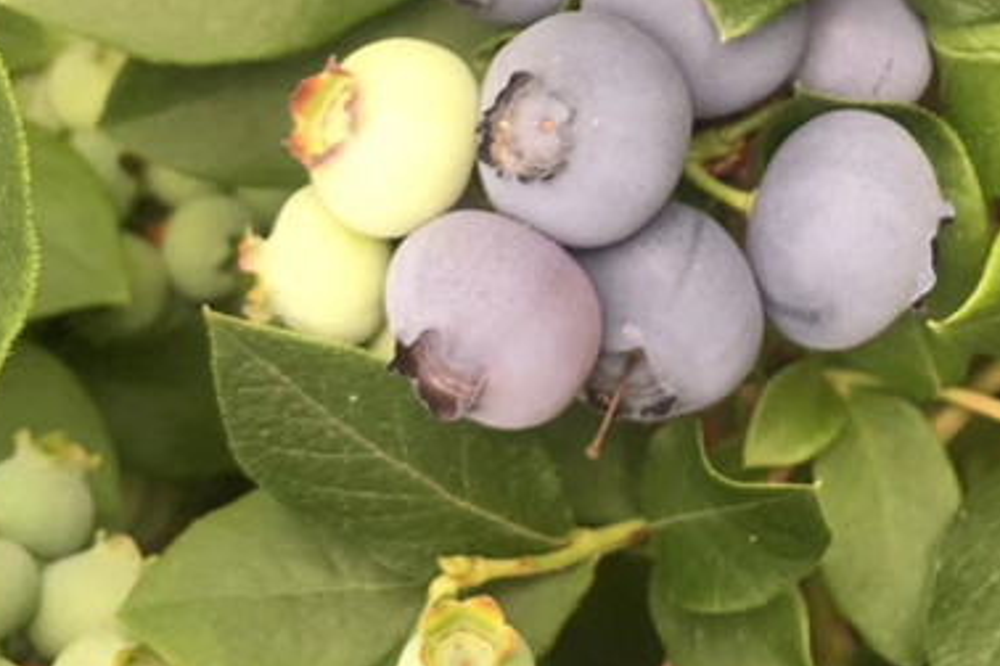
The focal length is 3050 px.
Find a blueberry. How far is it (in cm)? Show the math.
Location: (845, 228)
Edge pixels: (816, 347), (871, 114)
Size in pixels = sqrt((871 - 816)^2 + (347 - 114)^2) = 239 px
Actual size ≈ 1.6 cm
Depth = focal length * actual size / size in pixels = 3050 * 1.6 / 239 = 20.4 cm
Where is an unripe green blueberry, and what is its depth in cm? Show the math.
Location: (390, 133)
Edge pixels: (347, 225), (429, 43)
Size in pixels = sqrt((429 - 347)^2 + (225 - 43)^2) = 200 px
Actual size ≈ 1.4 cm
Depth = focal length * actual size / size in pixels = 3050 * 1.4 / 200 = 21.4 cm
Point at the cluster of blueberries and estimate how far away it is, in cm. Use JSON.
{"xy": [567, 104], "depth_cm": 20.3}
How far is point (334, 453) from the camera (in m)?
0.218
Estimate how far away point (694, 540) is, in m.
0.222
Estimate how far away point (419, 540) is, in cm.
22.3
